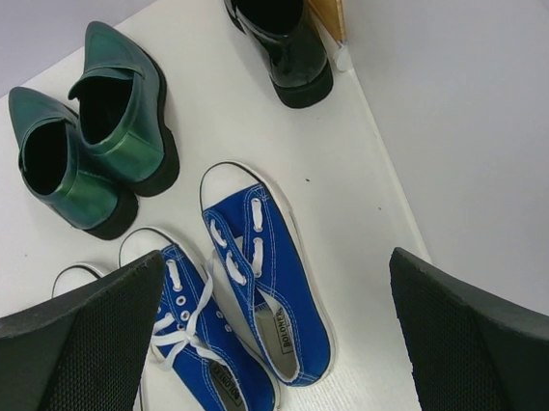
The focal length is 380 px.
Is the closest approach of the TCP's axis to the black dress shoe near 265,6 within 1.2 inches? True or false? false
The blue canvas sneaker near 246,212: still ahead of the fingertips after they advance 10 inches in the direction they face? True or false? false
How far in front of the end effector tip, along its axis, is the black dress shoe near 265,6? roughly 15.0 inches
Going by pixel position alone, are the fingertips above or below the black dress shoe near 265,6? below
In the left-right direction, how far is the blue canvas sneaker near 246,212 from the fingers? 1.2 inches to the left
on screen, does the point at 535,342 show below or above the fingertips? below
